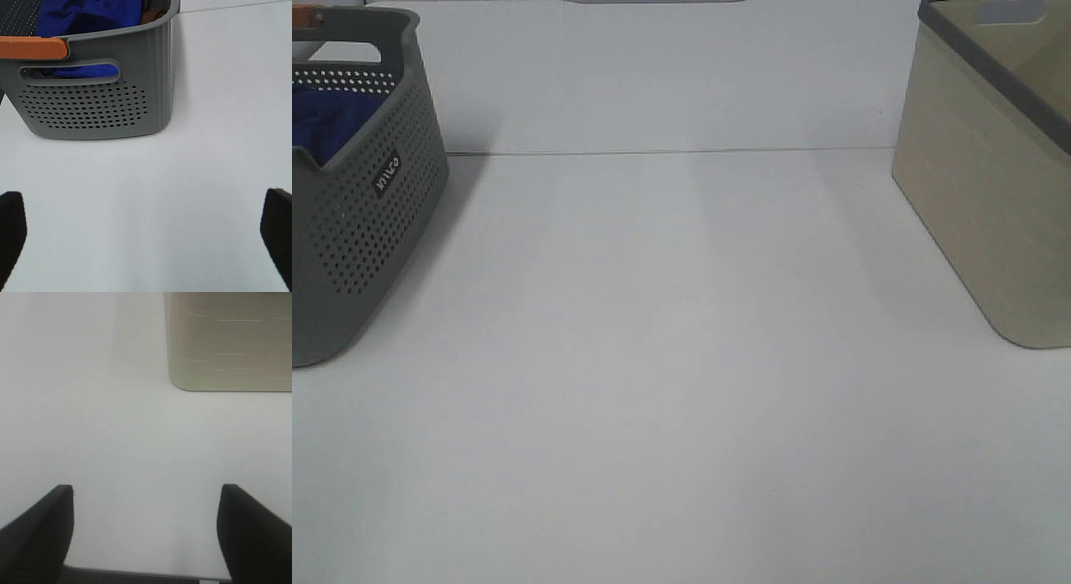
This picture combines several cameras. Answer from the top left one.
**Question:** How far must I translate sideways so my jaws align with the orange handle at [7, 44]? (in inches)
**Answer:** left by 5.5 inches

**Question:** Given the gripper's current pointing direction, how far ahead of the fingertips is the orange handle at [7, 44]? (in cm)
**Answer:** 23.4 centimetres

